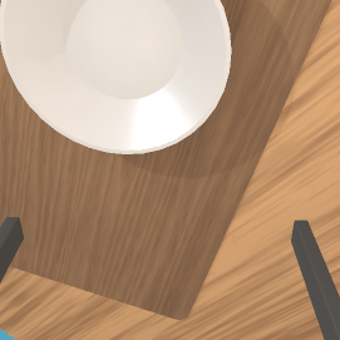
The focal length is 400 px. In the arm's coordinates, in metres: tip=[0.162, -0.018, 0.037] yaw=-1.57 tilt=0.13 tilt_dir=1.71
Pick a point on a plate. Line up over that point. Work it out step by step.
Plate: pixel (114, 37)
Where the gripper would land: (189, 112)
Error right in the picture ≈ -0.051 m
Error up in the picture ≈ 0.042 m
Picture right, in the arm's axes = (cos(yaw), sin(yaw)) = (cos(-1.57), sin(-1.57)) = (0.001, -1.000)
Picture up, in the arm's axes = (-sin(yaw), cos(yaw)) = (1.000, 0.001)
Move = error right × picture right + error up × picture up = -0.051 × (0.001, -1.000) + 0.042 × (1.000, 0.001) = (0.042, 0.051) m
Goal = tip + move = (0.162, -0.018) + (0.042, 0.051) = (0.204, 0.033) m
Length of the move = √(0.042² + 0.051²) = 0.066 m
Lined up already (within 0.02 m)? 0.066 ≥ 0.02, so no
